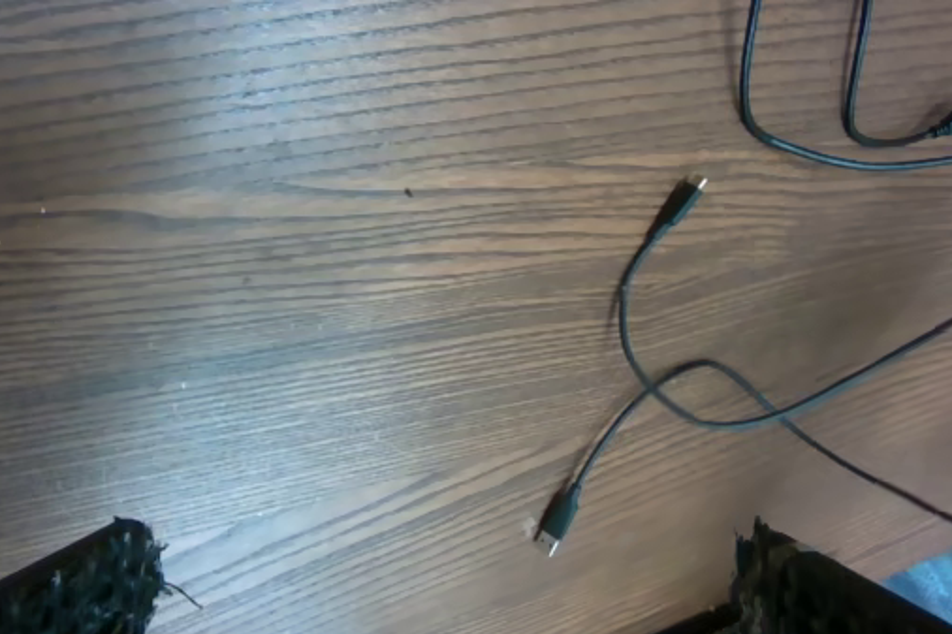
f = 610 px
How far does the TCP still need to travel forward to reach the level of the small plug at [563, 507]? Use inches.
9.1 in
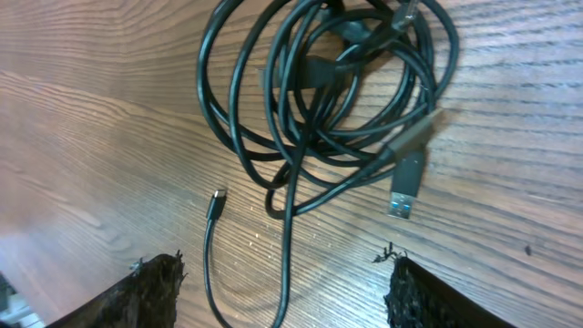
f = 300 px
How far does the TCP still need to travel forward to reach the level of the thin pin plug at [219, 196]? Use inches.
5.7 in
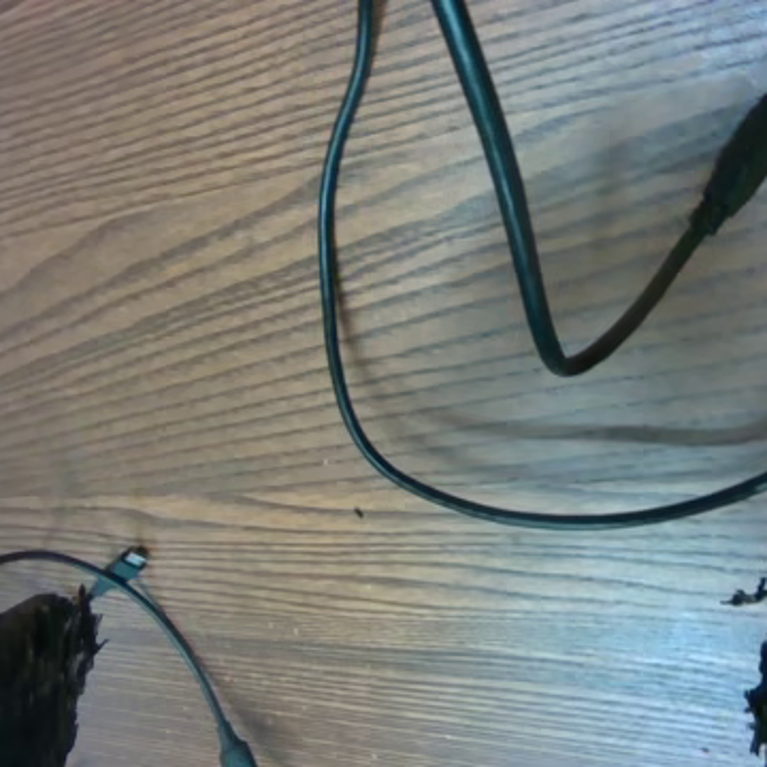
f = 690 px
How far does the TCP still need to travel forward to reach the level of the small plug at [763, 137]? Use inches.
4.5 in
